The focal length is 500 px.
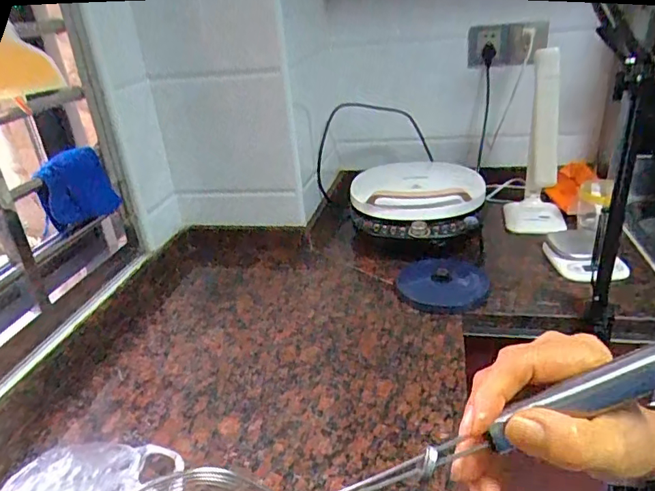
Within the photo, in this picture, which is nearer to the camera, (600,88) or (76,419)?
(76,419)

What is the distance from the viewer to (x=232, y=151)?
1.048 meters

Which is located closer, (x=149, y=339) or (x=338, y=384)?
(x=338, y=384)

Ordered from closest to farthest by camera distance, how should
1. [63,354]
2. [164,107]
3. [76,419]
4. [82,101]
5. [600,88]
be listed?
[76,419], [63,354], [82,101], [164,107], [600,88]

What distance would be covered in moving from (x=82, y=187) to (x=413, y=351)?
59.2cm

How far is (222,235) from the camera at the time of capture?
1083 millimetres

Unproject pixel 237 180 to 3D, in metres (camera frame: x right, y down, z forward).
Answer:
(-0.197, -0.142, 1.083)

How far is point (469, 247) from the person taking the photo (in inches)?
38.84

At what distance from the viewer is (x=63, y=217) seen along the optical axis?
797mm

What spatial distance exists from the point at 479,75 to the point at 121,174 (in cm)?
74.8

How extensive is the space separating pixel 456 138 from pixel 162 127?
0.773 metres

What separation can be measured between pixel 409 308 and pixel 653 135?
56.1 centimetres

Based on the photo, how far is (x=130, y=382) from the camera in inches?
29.27

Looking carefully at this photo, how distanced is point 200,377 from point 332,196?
1.689 ft

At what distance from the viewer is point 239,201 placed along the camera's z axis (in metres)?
1.043

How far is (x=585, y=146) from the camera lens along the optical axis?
1.431 m

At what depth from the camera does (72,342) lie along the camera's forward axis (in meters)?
0.775

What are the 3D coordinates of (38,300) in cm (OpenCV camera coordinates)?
(-43.6, 8.3, 75.1)

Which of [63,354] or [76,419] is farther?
[63,354]

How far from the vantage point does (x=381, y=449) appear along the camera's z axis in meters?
0.594

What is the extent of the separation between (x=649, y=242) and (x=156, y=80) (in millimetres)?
1099

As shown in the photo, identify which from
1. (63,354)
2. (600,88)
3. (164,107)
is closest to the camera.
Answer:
(63,354)

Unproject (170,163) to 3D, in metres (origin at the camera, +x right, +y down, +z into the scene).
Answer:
(-0.333, -0.175, 1.058)
